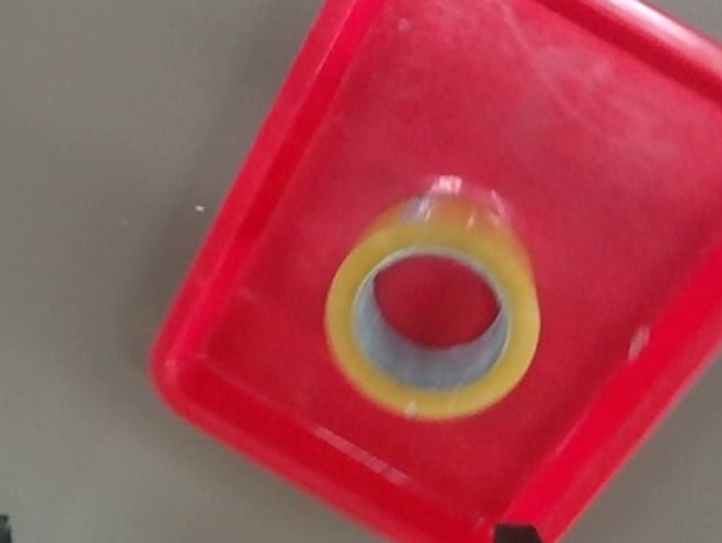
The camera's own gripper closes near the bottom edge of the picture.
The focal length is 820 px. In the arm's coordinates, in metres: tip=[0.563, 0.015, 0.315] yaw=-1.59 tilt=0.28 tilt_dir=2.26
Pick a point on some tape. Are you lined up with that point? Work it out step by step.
Tape: at (414, 379)
Where the gripper would land: (408, 187)
Error right in the picture ≈ 0.009 m
Error up in the picture ≈ -0.104 m
Picture right, in the arm's axes = (cos(yaw), sin(yaw)) = (cos(-1.59), sin(-1.59)) = (-0.019, -1.000)
Picture up, in the arm's axes = (-sin(yaw), cos(yaw)) = (1.000, -0.019)
Move = error right * picture right + error up * picture up = 0.009 * (-0.019, -1.000) + (-0.104) * (1.000, -0.019) = (-0.104, -0.007) m
New position = tip + move = (0.563, 0.015) + (-0.104, -0.007) = (0.459, 0.008) m
Length of the move = sqrt((-0.104)^2 + (-0.007)^2) = 0.104 m
Lined up (within 0.02 m)? 0.104 >= 0.02, so no
